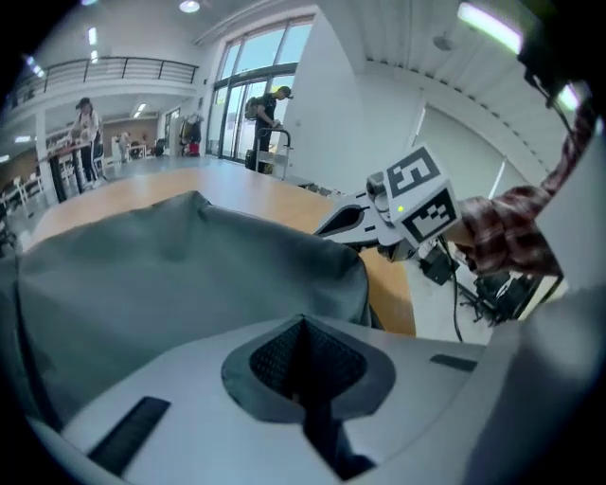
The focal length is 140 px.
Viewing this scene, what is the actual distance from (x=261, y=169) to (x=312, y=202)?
7.034 ft

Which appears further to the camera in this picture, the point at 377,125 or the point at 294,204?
the point at 377,125

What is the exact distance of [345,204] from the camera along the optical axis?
211 millimetres

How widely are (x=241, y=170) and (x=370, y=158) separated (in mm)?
2286

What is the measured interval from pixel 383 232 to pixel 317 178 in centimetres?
283.5

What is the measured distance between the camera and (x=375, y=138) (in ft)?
6.249

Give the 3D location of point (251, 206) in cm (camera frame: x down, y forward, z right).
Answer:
(-10.8, 38.6, -14.3)

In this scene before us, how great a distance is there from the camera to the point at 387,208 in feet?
0.474

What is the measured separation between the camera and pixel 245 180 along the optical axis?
586mm

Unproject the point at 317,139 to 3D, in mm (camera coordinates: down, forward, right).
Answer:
(-1964, 2330, 300)

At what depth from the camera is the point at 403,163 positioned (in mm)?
122

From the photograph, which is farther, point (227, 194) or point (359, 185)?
point (359, 185)

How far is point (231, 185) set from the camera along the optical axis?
495mm

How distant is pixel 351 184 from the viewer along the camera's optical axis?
242.3 centimetres

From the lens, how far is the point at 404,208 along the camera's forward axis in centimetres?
10.4

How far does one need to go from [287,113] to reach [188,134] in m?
3.605

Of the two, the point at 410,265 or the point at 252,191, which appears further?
the point at 410,265

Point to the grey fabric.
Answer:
(170,275)
